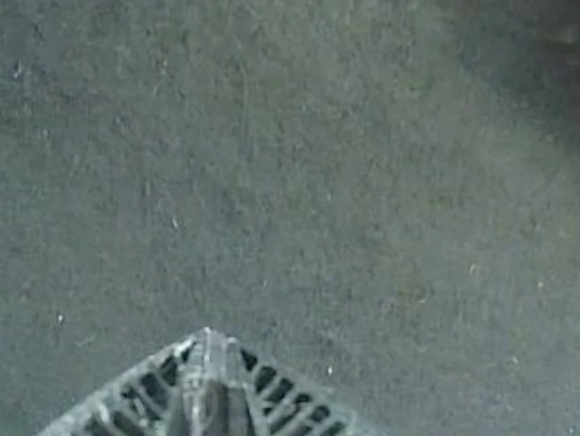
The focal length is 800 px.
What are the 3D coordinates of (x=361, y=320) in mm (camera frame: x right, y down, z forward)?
(22, 32, 247)

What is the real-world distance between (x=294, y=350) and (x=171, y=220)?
0.179 ft

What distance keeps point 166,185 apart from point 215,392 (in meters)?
0.13

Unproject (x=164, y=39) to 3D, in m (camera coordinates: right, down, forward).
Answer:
(-0.039, -0.056, 0.248)

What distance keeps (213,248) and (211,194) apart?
0.055ft

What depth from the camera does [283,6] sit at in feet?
0.84

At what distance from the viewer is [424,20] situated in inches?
10.33

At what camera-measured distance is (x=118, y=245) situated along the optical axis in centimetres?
23.8

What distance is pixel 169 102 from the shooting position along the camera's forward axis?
245mm

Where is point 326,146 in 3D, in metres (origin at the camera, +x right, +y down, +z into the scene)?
(0.011, -0.022, 0.252)

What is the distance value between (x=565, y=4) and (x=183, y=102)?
0.13 meters

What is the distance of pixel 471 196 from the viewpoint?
25.8 centimetres

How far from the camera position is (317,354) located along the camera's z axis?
0.798ft

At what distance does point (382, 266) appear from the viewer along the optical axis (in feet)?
0.82

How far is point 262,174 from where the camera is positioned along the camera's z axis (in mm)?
247

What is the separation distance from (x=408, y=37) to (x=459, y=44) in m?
0.02

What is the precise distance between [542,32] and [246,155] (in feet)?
0.35

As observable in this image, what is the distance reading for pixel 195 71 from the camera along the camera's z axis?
0.25 meters
